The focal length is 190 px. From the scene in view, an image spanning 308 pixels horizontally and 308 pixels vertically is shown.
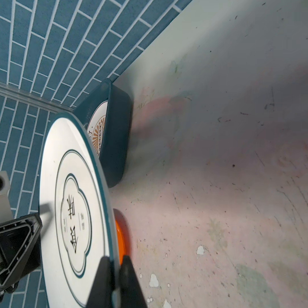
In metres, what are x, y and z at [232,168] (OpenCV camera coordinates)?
(0.090, 0.017, 0.258)

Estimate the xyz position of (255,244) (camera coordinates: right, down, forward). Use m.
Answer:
(0.099, 0.087, 0.223)

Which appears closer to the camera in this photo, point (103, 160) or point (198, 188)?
point (198, 188)

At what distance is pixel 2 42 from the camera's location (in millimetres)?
467

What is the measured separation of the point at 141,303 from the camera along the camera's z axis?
2.59 inches

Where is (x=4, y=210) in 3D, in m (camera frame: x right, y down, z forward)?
(-0.192, 0.069, 0.214)

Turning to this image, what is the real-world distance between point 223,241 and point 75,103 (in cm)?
71.9

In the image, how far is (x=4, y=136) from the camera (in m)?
0.620

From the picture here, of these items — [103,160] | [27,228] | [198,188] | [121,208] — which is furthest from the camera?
[121,208]

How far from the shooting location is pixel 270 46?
0.854ft

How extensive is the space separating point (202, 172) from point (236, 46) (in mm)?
167

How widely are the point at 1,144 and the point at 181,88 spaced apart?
659mm

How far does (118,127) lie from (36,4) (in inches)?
12.52

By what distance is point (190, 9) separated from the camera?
386 mm

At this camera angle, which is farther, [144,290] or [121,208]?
[121,208]

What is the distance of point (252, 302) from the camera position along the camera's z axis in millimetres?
213

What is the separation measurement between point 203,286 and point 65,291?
166mm

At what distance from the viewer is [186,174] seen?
30.6cm

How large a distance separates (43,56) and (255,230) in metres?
0.623

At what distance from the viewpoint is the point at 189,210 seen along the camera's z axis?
0.945ft

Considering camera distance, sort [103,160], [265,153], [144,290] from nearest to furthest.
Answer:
[265,153], [144,290], [103,160]

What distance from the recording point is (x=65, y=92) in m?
0.693

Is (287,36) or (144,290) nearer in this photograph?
(287,36)
